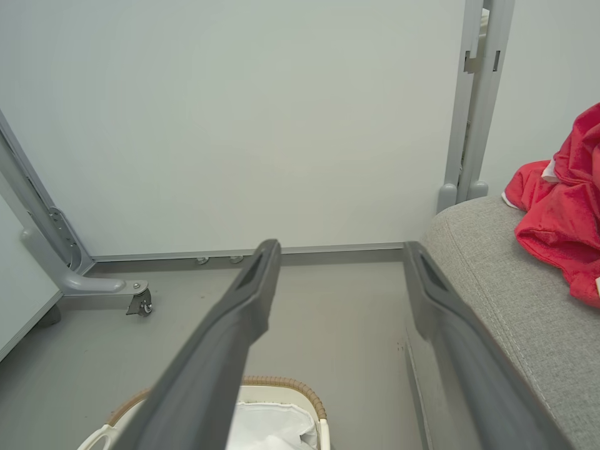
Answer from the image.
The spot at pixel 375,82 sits 22.9 in from the camera.
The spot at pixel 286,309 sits 29.2 in from the camera.
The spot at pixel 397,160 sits 25.9 in from the camera.
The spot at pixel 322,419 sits 14.8 in from the camera.
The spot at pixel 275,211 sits 29.9 in from the camera.
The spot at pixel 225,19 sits 21.8 in from the camera.
